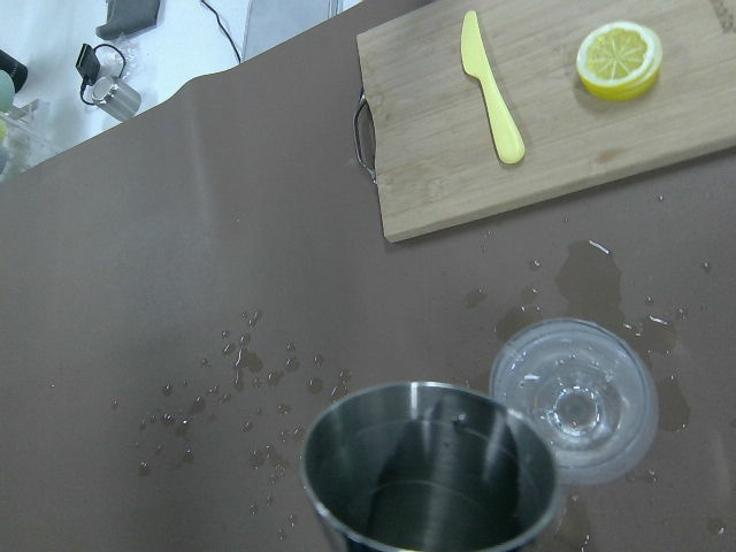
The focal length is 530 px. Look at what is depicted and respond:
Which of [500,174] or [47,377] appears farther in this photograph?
[47,377]

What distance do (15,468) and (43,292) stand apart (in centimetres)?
21.2

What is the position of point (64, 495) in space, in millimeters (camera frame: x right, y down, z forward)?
(-324, 231, 568)

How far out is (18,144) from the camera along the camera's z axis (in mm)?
819

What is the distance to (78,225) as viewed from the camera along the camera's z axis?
69.0cm

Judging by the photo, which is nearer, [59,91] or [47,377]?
[47,377]

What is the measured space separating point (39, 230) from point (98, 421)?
30.1 cm

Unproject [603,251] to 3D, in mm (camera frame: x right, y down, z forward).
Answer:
(185, -22, 422)

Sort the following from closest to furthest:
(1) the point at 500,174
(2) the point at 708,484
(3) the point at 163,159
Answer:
(2) the point at 708,484, (1) the point at 500,174, (3) the point at 163,159

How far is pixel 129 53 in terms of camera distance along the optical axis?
0.934 metres

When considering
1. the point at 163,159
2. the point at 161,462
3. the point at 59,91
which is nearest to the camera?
the point at 161,462

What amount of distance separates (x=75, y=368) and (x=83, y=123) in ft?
1.685

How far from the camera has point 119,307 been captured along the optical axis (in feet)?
2.027

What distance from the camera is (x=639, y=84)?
417mm

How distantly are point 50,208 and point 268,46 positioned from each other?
0.372m

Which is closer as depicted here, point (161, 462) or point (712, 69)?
point (712, 69)

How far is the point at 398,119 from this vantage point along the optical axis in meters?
0.516

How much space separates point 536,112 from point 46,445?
0.622 meters

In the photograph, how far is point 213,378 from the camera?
53.6 cm

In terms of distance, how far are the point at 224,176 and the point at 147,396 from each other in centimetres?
25.5

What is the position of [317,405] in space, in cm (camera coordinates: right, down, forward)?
(-4.6, 11.4, 48.2)

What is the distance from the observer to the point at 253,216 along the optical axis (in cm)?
57.7

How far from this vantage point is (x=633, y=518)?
1.195 feet
